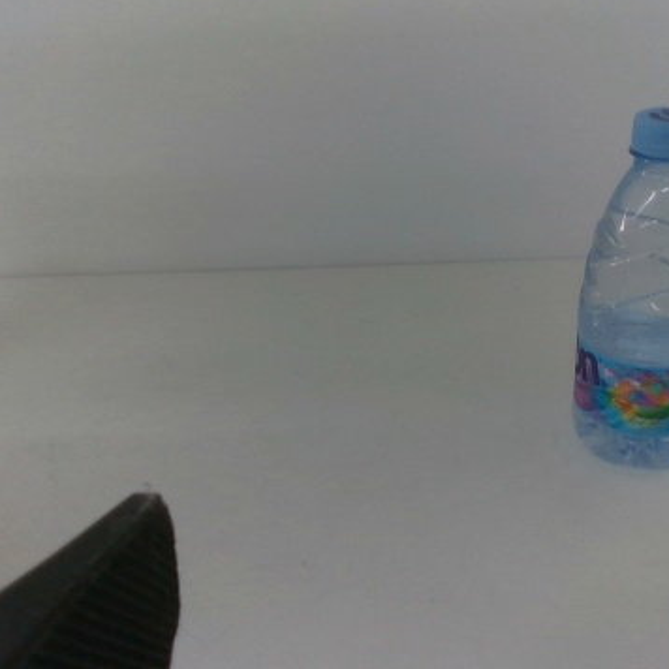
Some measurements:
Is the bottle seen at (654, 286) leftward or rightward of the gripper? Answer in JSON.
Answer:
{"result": "right"}
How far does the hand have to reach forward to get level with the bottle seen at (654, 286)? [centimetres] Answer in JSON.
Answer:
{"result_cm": 25}
